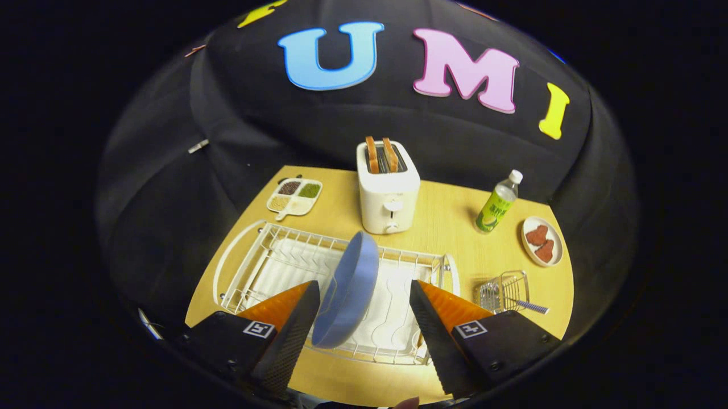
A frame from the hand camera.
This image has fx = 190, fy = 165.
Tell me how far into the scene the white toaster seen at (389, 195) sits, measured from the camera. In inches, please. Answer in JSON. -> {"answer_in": 13.3}
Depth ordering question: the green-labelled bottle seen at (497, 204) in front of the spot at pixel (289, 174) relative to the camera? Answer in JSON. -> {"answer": true}
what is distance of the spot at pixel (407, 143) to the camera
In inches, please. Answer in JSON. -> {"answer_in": 21.8}
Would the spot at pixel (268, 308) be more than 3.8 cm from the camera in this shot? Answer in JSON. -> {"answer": true}
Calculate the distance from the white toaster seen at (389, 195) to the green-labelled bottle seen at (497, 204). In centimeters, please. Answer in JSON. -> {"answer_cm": 26.1}
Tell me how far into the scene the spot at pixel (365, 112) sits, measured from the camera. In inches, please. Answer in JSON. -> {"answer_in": 19.0}
